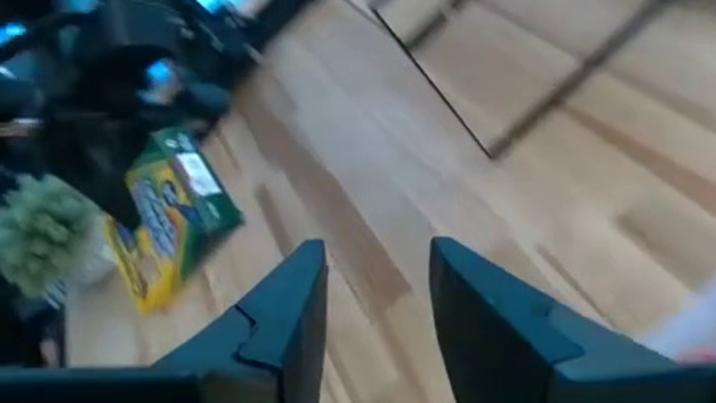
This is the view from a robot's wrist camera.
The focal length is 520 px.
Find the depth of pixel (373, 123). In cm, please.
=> 52.4 centimetres
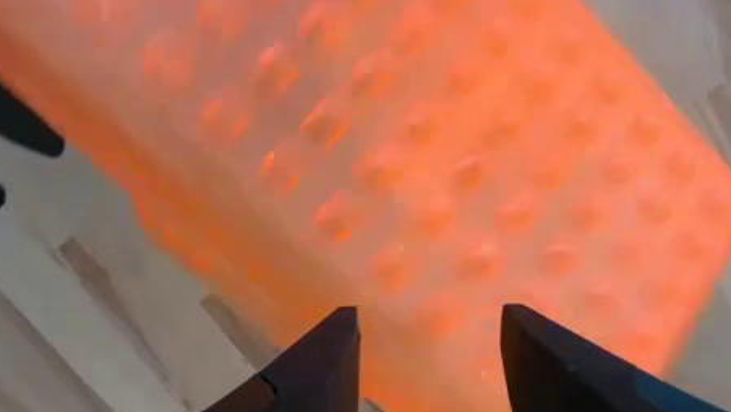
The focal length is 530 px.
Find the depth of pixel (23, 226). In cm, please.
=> 26.7 centimetres
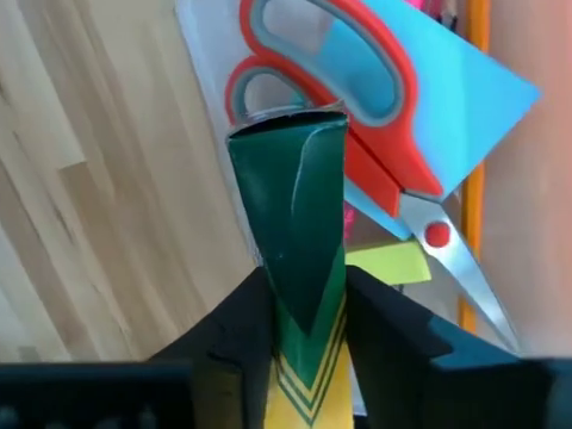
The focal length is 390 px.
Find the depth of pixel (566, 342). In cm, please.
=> 18.3 centimetres
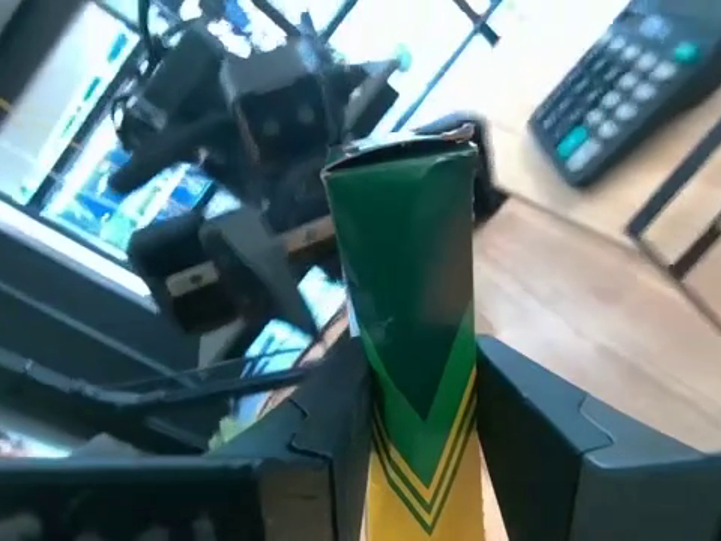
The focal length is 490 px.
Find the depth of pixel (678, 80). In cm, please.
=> 26.9 centimetres
